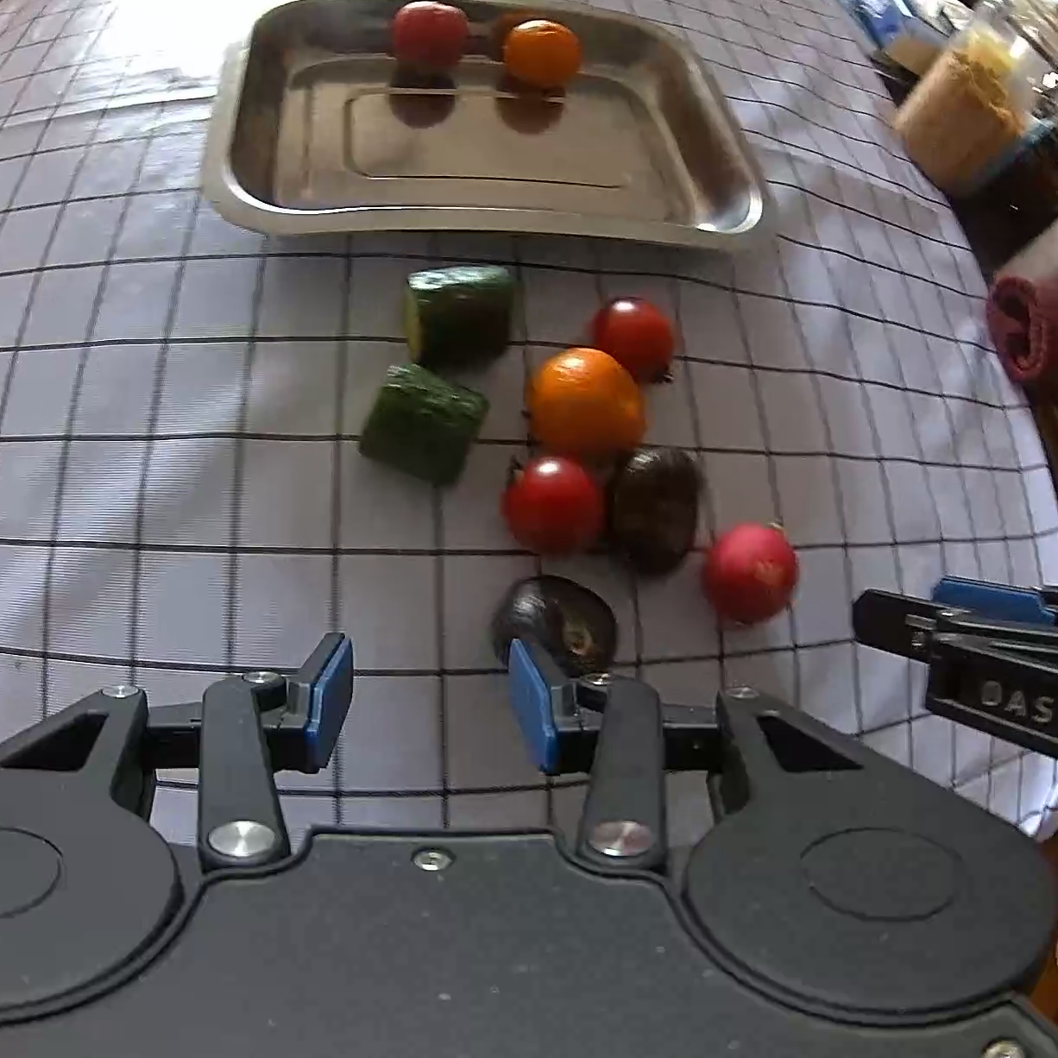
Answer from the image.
Relative to the camera, the pinkish-red fruit located at <748, 572> sits at a depth of 200 mm.
Between the dark purple-brown fruit located at <655, 506> and the red fruit located at <428, 33>, the one more in the foreground is the dark purple-brown fruit.
Side to side, the width of the orange located at <584, 402> is about 41 mm.
Comparing the shallow steel tray located at <291, 152> with the orange located at <584, 402>, the object at greater depth is the shallow steel tray.
